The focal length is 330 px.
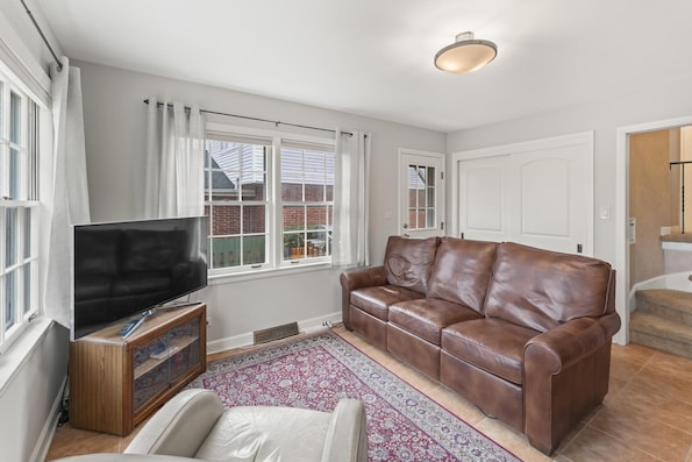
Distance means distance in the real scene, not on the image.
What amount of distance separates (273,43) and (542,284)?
2527mm

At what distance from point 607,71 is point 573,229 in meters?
1.61

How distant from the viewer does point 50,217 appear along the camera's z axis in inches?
80.0

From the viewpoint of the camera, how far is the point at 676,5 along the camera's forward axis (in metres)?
1.74

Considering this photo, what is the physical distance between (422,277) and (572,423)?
168 centimetres

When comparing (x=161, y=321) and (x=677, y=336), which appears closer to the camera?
(x=161, y=321)

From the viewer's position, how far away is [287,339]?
3341 millimetres

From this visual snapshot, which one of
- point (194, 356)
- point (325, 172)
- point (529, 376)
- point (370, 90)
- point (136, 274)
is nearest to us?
point (529, 376)

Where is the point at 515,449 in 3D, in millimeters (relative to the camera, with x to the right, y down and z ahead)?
(952, 1223, 1808)

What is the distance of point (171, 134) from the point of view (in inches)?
109

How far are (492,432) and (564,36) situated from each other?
252 cm

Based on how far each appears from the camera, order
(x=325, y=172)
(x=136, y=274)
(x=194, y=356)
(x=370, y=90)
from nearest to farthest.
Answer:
(x=136, y=274) → (x=194, y=356) → (x=370, y=90) → (x=325, y=172)

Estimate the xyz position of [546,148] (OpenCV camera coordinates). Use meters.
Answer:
(2.29, -0.94, 3.69)

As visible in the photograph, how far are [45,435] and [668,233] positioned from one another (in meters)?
6.08

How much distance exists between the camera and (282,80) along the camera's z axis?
2904 mm

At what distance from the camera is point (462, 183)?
4.67 m

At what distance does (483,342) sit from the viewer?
206cm

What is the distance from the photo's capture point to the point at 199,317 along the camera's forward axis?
2.62 metres

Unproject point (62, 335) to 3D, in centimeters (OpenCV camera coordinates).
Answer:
(-198, 73, 234)

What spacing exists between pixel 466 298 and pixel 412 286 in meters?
0.69

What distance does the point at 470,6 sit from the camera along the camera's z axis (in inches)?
70.4

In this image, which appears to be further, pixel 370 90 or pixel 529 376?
pixel 370 90

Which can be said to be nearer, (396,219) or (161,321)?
(161,321)
